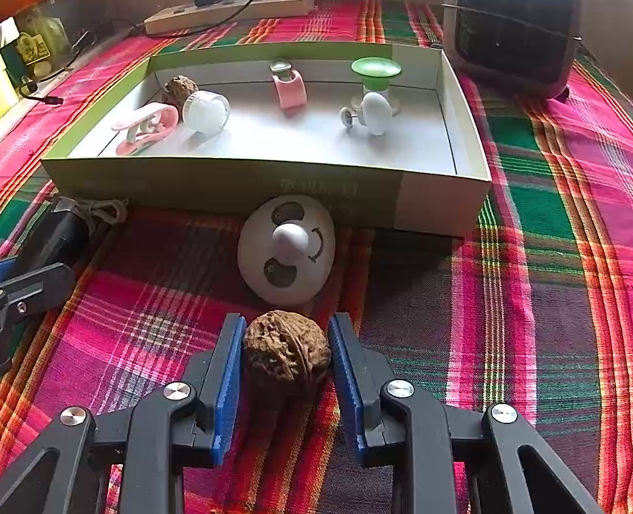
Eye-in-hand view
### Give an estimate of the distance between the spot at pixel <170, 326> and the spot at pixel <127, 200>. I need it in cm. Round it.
8 cm.

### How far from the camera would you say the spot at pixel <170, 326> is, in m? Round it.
0.14 m.

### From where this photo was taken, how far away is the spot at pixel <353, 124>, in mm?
210 mm.

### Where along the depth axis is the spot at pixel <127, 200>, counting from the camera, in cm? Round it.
17 cm.

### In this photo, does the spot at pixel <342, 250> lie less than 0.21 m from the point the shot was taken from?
Yes.

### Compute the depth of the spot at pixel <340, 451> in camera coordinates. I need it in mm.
106 mm.

